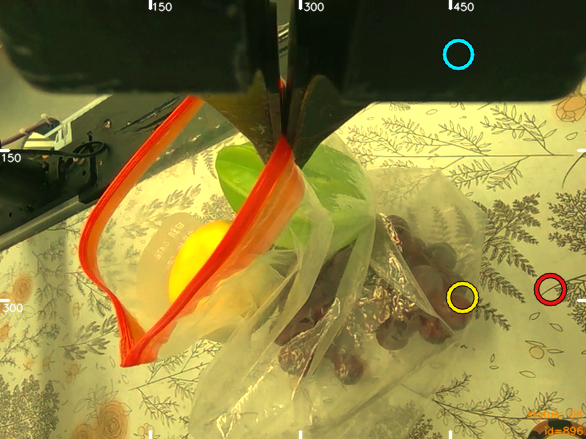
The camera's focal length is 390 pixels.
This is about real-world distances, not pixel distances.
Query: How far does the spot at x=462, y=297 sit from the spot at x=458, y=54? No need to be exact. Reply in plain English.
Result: I'd say 250 millimetres.
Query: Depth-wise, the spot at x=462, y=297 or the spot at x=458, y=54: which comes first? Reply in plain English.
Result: The spot at x=458, y=54, by the look of it.
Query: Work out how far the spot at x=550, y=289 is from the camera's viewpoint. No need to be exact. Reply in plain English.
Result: About 247 millimetres from the camera.
